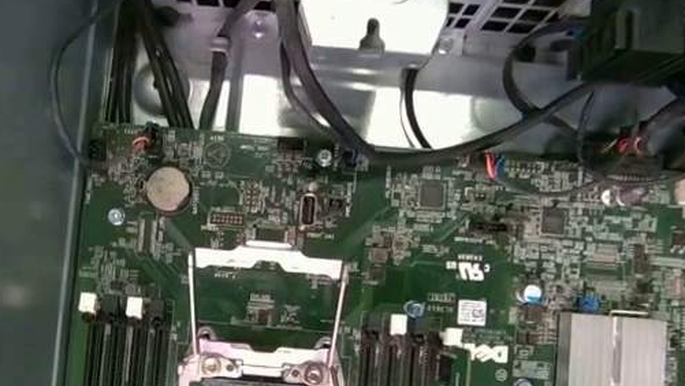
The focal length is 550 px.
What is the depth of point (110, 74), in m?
0.27
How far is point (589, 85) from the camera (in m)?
0.23
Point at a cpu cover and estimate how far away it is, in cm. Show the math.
Position in the image: (265, 252)
Endpoints: (195, 254), (341, 267)
Size in the image = sqrt((341 - 195)**2 + (267 - 254)**2) = 147 px
True size ~ 6.8 cm
Distance = focal length * true size / size in the image = 550 * 6.8 / 147 = 25.4 cm
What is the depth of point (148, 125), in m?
0.24
